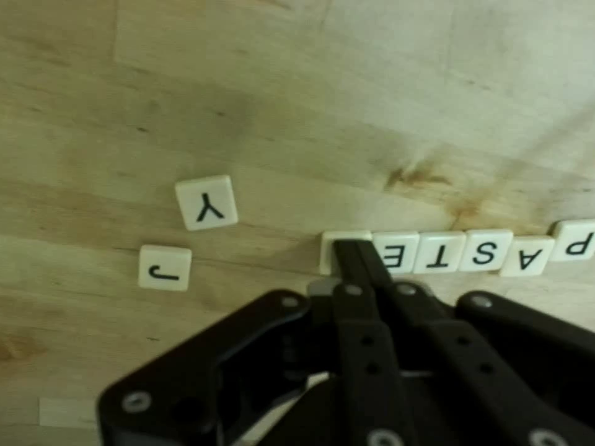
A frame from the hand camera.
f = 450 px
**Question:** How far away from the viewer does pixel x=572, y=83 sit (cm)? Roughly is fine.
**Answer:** about 15 cm

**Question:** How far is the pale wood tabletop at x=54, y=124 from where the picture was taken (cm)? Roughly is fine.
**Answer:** about 13 cm

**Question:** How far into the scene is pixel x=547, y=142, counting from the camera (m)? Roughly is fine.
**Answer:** about 0.16 m

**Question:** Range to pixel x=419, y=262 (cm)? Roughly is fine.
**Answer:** about 18 cm

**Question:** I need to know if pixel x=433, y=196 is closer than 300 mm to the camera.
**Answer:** yes

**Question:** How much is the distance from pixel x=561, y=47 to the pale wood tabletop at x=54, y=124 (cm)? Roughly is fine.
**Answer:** about 16 cm

